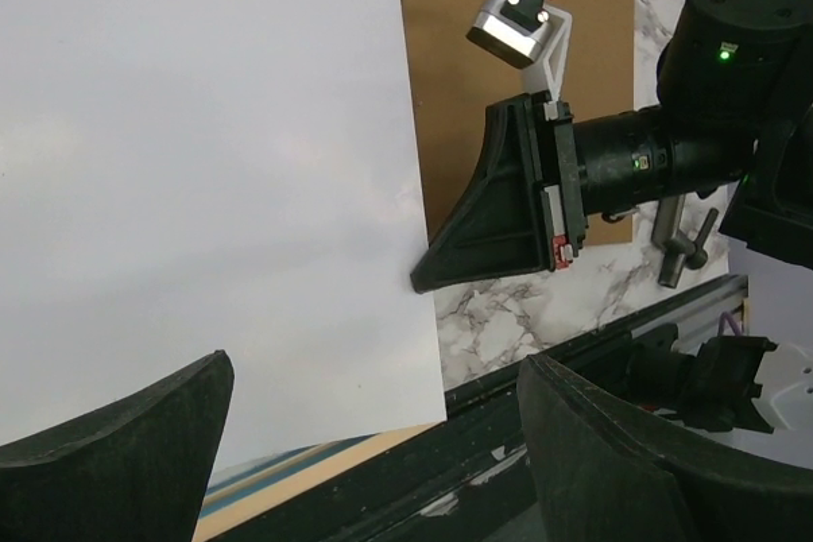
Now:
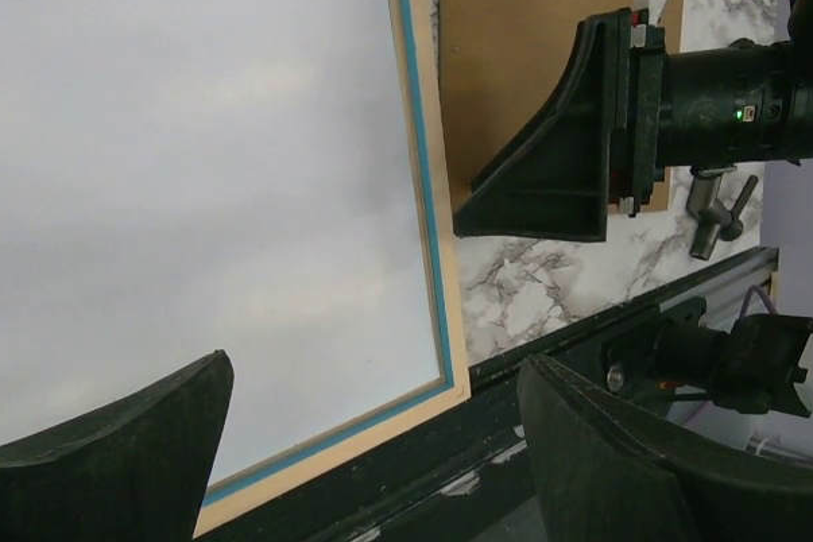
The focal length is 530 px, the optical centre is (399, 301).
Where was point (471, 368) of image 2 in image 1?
[446, 393]
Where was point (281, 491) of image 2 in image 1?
[263, 508]
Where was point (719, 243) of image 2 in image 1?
[685, 271]
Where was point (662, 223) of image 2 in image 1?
[628, 254]
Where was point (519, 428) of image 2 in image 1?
[497, 450]
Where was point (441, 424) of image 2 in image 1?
[419, 446]
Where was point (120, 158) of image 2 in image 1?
[117, 207]
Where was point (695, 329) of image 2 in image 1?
[666, 354]
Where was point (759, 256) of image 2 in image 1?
[730, 284]
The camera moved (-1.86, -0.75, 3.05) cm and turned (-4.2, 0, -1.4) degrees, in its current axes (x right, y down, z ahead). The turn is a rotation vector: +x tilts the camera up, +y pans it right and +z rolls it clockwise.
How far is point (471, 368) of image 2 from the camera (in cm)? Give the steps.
Same point in image 1: (446, 393)
Lens distortion: small
Without the rotation = (446, 393) rotated by (4.2, 0, 1.4) degrees = (444, 355)
Parallax in x = 444 − 471 = -27 px
Pixels from centre = 444 − 399 = 45 px
Depth = (focal length × move right − pixels from centre × move ahead) ÷ parallax = (530 × (-1.86) − 45 × 3.05) ÷ (-27) = (-985.8 − 137.25) ÷ (-27) = -1123.05 ÷ (-27) = 41.6 cm
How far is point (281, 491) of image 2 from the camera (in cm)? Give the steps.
Same point in image 1: (263, 508)
Lens distortion: small
Without the rotation = (263, 508) rotated by (4.2, 0, 1.4) degrees = (262, 461)
Parallax in y = 461 − 491 = -30 px
Pixels from centre = 461 − 301 = 160 px
Depth = (focal length × move down − pixels from centre × move ahead) ÷ parallax = (530 × (-0.75) − 160 × 3.05) ÷ (-30) = (-397.5 − 488) ÷ (-30) = -885.5 ÷ (-30) = 29.5 cm
